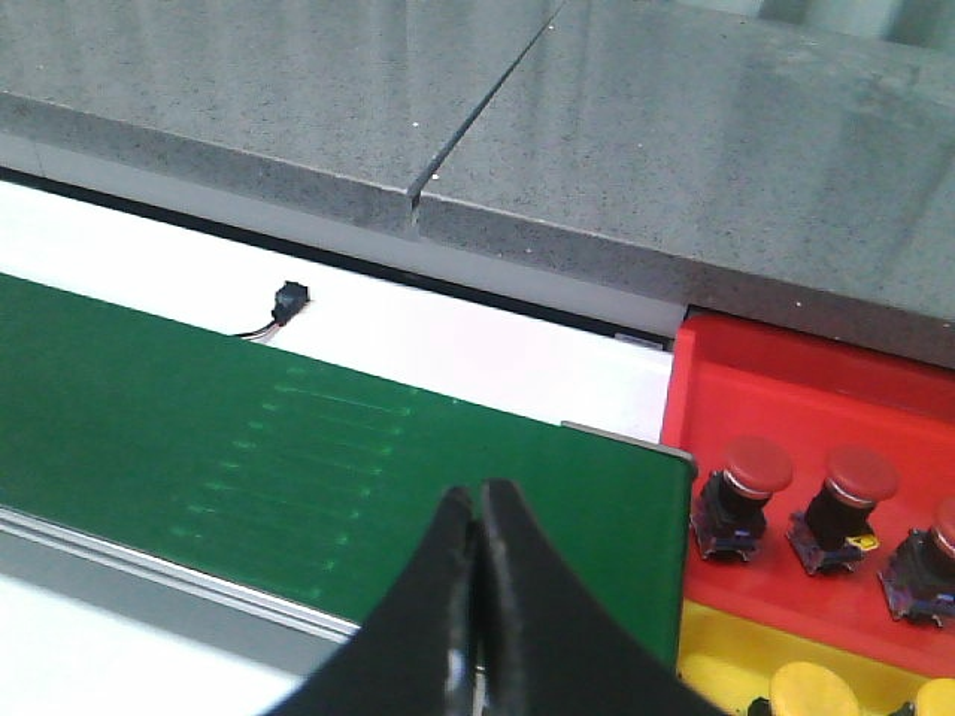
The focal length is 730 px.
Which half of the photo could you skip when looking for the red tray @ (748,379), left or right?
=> left
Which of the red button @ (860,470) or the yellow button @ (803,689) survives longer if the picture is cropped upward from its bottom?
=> the red button
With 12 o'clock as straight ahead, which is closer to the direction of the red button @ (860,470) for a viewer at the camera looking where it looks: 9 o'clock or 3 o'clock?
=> 3 o'clock
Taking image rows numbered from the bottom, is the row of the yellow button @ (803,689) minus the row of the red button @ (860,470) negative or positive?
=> negative
